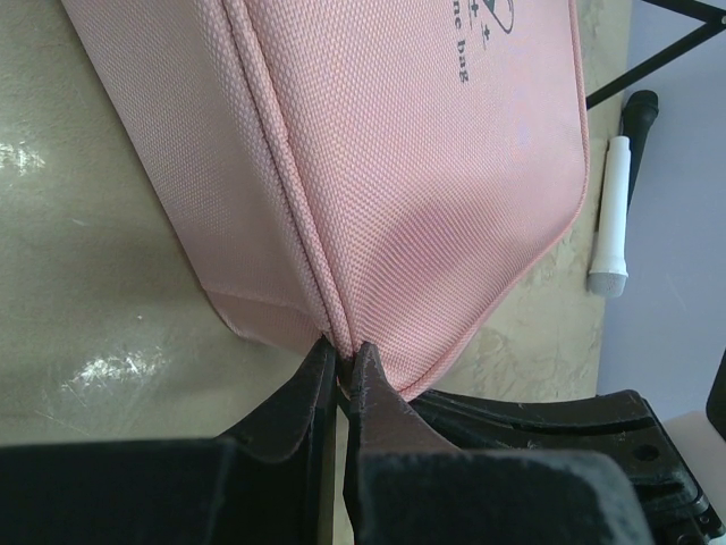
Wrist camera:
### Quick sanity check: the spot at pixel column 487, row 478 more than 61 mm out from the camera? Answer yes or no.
No

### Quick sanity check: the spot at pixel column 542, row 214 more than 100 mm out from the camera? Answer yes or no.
Yes

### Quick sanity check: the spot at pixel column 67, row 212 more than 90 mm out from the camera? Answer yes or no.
Yes

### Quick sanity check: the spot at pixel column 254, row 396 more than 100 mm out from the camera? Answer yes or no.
Yes

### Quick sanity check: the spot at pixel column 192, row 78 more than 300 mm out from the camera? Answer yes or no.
No

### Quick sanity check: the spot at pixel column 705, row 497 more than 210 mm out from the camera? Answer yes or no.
No

